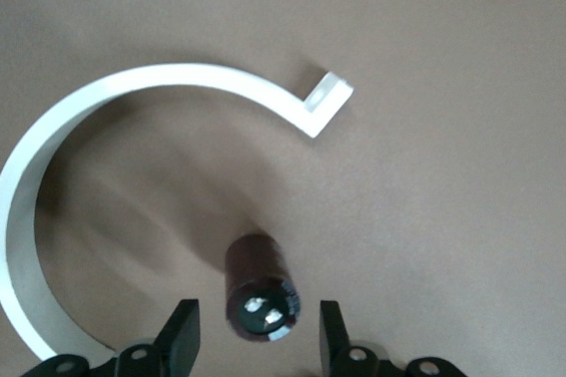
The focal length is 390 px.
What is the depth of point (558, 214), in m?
0.214
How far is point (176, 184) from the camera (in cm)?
17.7
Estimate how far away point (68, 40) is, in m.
0.155
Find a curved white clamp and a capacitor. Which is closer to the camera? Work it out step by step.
Curved white clamp: pixel (44, 326), depth ≈ 16.9 cm
Capacitor: pixel (262, 299), depth ≈ 14.6 cm
Depths: 14.6 < 16.9
Closer: capacitor
